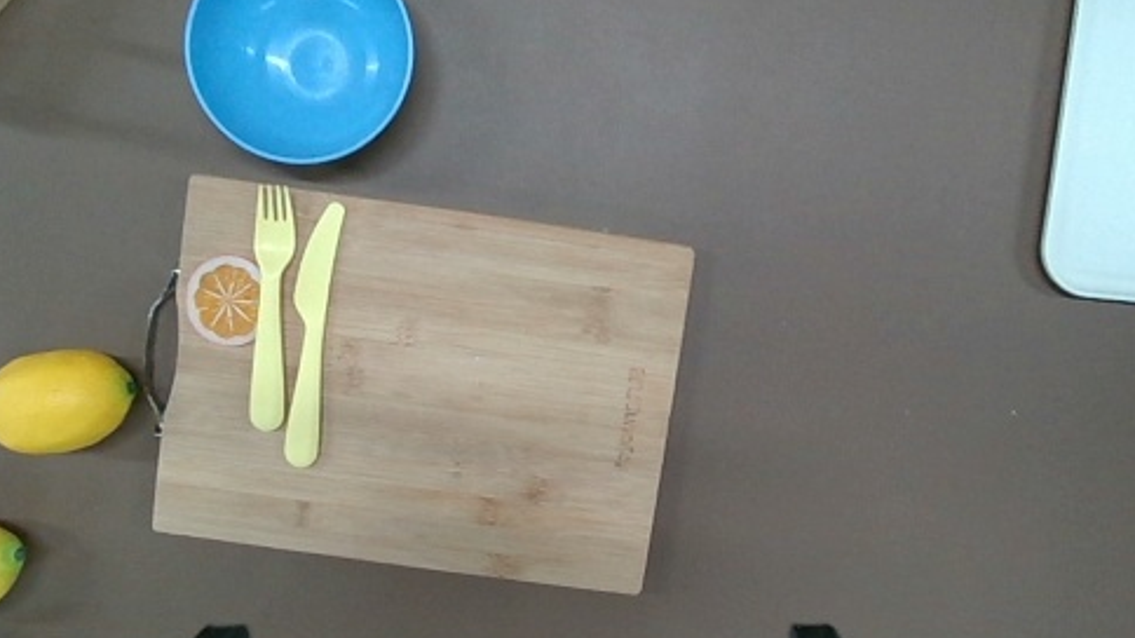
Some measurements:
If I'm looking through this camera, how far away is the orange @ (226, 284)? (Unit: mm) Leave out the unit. 582
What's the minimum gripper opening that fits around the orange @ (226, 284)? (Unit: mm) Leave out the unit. 45
